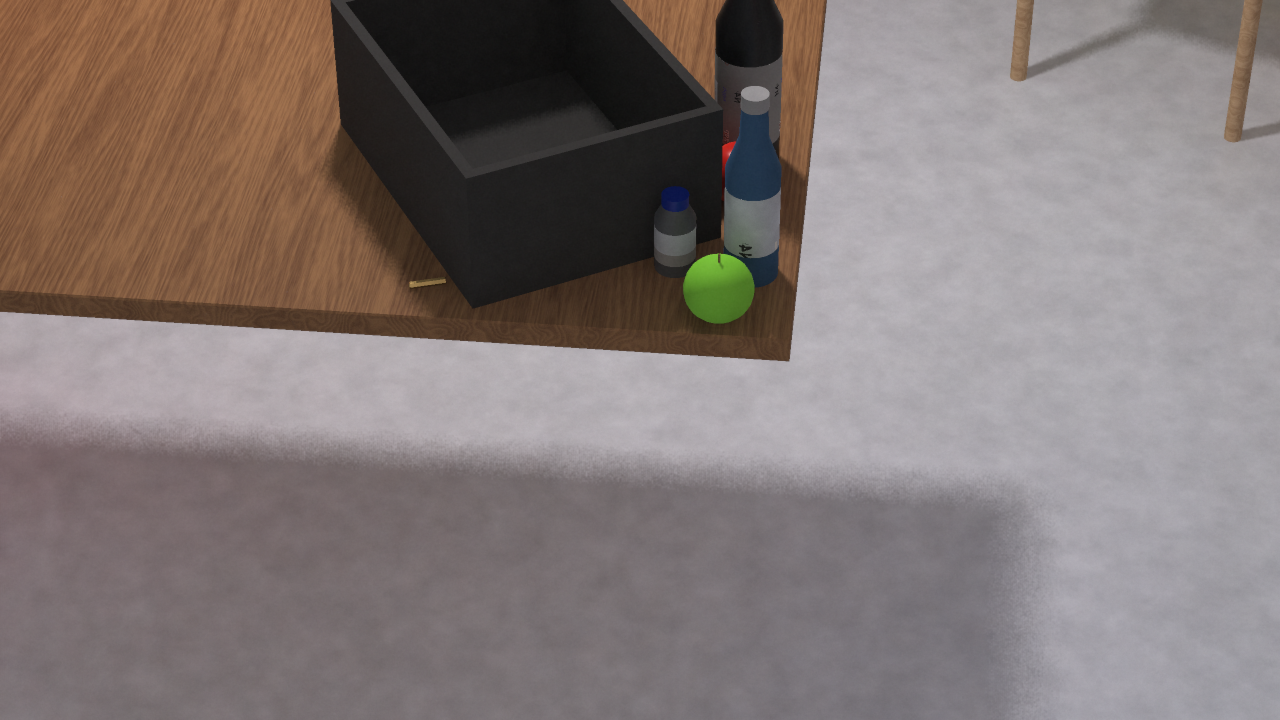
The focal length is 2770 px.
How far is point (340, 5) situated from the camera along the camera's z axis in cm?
315.4

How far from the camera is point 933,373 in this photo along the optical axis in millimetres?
4061

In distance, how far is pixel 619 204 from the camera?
9.821ft

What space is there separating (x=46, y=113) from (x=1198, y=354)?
1.752 meters

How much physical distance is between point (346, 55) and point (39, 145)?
385 mm

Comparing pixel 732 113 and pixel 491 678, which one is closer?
pixel 732 113

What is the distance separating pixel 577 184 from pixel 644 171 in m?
0.079

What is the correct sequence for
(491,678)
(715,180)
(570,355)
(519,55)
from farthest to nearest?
(570,355)
(491,678)
(519,55)
(715,180)

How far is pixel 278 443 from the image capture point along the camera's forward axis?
394.2cm

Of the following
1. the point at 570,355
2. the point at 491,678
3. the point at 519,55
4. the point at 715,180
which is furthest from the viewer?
the point at 570,355

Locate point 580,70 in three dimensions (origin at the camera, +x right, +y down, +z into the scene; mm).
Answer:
(-71, -346, 3310)

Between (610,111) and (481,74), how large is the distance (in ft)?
0.551

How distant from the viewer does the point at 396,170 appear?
3108mm

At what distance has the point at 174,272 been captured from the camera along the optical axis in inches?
119.67

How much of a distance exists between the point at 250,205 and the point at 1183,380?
5.071ft

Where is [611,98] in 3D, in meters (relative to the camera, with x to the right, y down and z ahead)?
(-0.033, -0.306, 3.242)

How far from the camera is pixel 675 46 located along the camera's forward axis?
3.402 meters

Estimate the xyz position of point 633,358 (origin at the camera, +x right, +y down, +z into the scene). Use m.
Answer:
(-0.010, -0.002, 4.092)

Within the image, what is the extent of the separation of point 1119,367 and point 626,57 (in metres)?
1.213

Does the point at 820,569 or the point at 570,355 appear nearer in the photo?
the point at 820,569

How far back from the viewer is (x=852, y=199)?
4.410 meters

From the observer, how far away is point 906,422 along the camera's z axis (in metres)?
3.973

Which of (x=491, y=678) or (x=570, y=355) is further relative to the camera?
(x=570, y=355)
